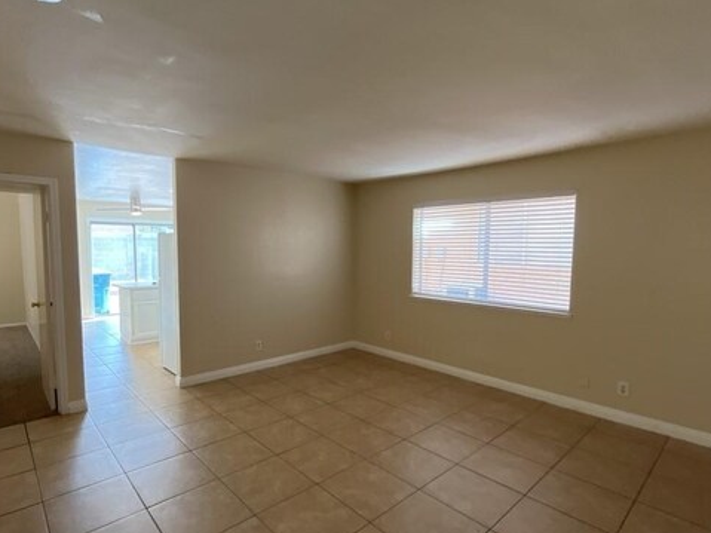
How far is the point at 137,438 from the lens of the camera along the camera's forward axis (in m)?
3.04

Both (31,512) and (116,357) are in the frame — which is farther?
(116,357)

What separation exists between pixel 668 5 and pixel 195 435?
12.2 ft

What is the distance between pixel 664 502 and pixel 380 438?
1795 millimetres

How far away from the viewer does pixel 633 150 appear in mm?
3630

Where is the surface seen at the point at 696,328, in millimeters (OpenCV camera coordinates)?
(2625, 494, 3380)

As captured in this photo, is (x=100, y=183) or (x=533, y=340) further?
(x=100, y=183)

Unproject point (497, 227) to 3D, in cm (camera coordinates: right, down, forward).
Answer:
(150, -41, 450)

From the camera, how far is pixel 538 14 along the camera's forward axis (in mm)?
1692

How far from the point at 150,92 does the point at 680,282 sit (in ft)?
13.4

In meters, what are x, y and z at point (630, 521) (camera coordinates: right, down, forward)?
(1.54, 1.46, 2.39)

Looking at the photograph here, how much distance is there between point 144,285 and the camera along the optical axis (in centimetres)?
612

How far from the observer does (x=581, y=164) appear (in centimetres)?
389

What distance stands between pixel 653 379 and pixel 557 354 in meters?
0.74

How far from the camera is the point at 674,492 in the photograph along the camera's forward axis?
271 centimetres

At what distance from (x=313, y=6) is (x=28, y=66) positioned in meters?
1.53

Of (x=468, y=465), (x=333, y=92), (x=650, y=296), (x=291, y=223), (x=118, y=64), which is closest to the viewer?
(x=118, y=64)

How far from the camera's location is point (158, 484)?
2.46 m

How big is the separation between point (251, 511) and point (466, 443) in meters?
1.77

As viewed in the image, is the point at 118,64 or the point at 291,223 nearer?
the point at 118,64

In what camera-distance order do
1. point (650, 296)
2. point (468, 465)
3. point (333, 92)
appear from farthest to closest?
point (650, 296)
point (468, 465)
point (333, 92)

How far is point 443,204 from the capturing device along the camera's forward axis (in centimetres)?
494

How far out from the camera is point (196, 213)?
4.24m
